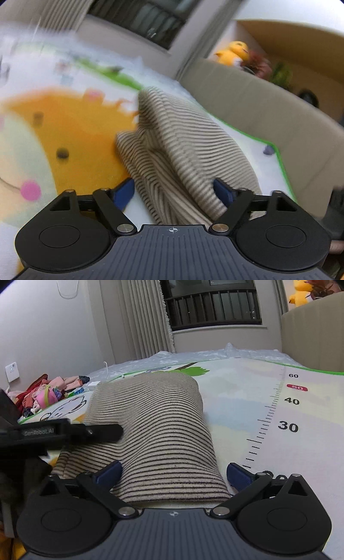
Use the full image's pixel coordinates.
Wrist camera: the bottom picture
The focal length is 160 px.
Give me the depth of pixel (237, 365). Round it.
around 19 in
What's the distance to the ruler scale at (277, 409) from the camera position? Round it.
around 9 in
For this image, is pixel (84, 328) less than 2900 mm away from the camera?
yes
